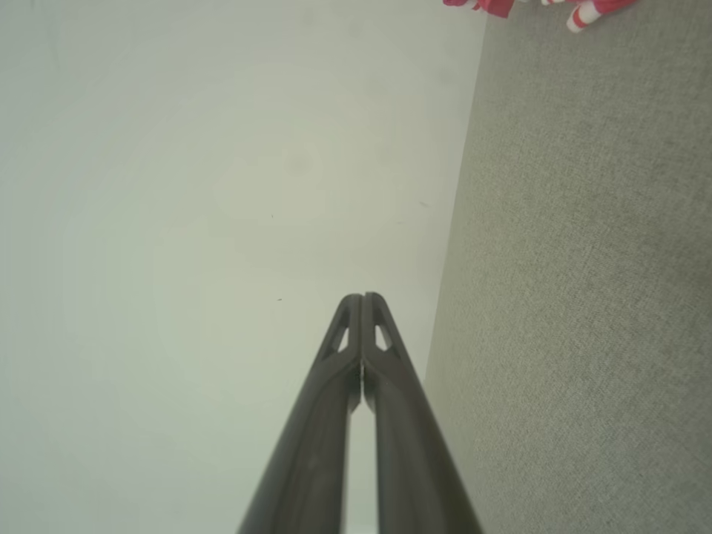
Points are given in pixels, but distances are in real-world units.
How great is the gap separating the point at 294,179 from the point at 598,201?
43.1cm

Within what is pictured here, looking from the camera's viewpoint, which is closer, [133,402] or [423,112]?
[423,112]

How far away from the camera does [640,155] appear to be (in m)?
0.155

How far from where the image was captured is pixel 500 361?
273mm

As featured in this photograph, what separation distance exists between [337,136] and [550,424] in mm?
452

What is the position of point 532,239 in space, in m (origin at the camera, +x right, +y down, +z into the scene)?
(0.118, -0.019, 0.237)

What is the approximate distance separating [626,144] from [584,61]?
6.5cm

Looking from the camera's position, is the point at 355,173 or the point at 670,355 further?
the point at 355,173

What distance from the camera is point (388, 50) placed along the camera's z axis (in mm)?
495

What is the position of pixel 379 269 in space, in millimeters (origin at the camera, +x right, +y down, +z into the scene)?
(40, 4, 600)

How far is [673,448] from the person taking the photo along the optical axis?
130 millimetres

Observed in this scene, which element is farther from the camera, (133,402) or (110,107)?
(133,402)

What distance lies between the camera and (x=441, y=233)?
584mm

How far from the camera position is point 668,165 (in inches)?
5.51

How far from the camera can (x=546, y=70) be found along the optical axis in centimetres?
23.4

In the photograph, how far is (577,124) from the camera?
0.198 m

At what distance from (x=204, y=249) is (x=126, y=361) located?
25.0 cm

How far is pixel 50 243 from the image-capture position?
54.9cm

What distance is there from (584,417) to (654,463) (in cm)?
4.2

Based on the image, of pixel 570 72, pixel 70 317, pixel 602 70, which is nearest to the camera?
pixel 602 70

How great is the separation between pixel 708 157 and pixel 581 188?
0.222ft

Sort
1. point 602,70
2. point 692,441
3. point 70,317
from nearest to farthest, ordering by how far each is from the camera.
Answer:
point 692,441, point 602,70, point 70,317

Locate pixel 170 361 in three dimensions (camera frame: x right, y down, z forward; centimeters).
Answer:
(-31.7, 16.3, 62.9)
